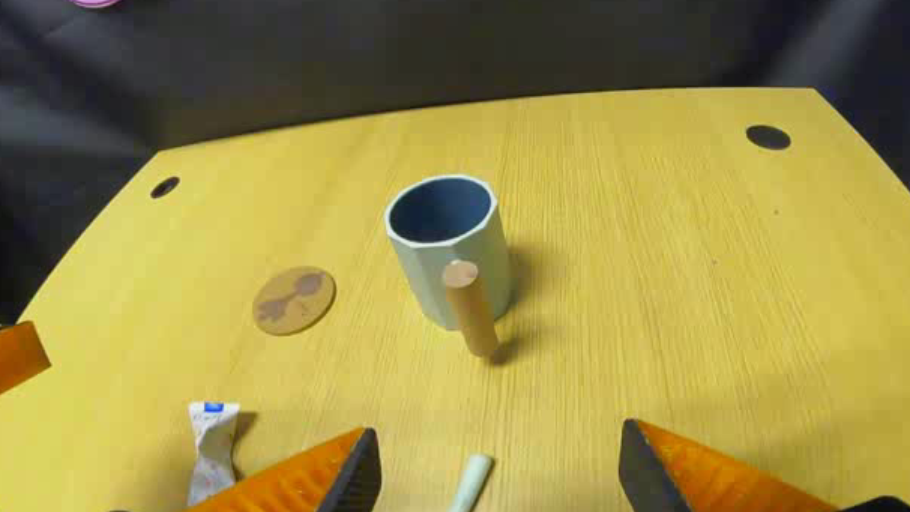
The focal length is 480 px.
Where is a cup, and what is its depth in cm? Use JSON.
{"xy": [443, 212], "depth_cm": 36.9}
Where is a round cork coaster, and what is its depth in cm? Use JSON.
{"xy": [296, 295], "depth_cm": 41.1}
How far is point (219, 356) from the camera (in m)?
0.368
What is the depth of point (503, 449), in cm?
27.4
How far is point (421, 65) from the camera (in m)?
0.604
